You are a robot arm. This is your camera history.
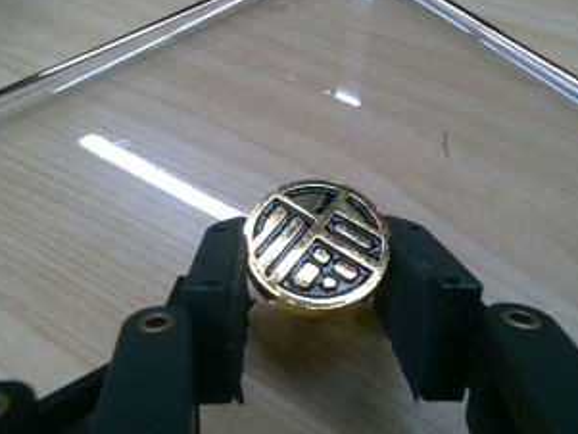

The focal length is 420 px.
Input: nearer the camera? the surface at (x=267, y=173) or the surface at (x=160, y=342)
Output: The surface at (x=160, y=342)
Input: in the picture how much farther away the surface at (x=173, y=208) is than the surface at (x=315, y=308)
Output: About 5.6 cm
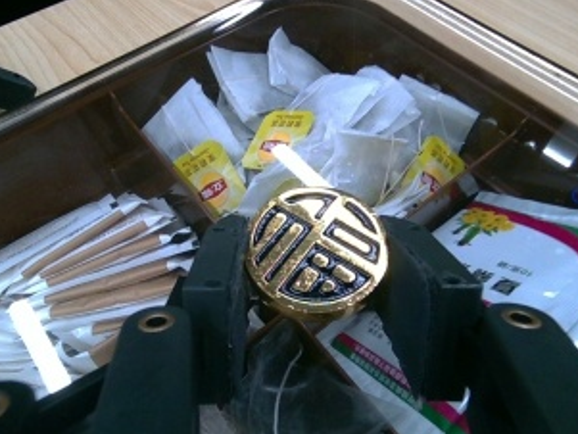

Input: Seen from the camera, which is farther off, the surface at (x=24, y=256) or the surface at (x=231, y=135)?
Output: The surface at (x=231, y=135)
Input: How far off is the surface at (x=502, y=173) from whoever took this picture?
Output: About 18.8 cm
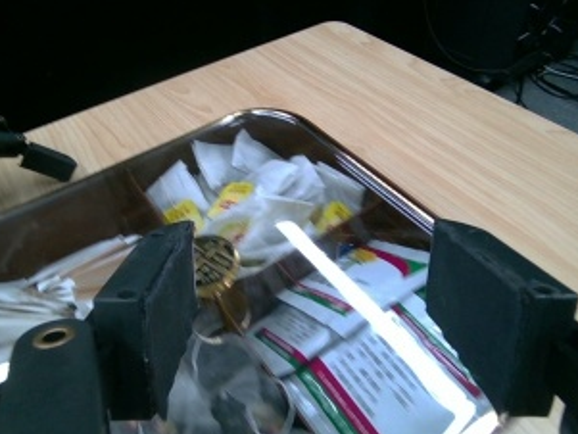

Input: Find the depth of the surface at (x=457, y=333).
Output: About 8.9 cm
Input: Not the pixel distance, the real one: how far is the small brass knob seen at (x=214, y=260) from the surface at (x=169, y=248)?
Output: About 11.7 cm
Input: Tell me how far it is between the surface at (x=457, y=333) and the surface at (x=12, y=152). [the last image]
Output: About 35.5 cm
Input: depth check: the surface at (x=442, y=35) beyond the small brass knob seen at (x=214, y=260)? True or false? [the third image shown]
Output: True
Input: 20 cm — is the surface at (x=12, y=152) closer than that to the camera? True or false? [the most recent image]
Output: False
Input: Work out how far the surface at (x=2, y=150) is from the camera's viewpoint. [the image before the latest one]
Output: About 16.1 cm
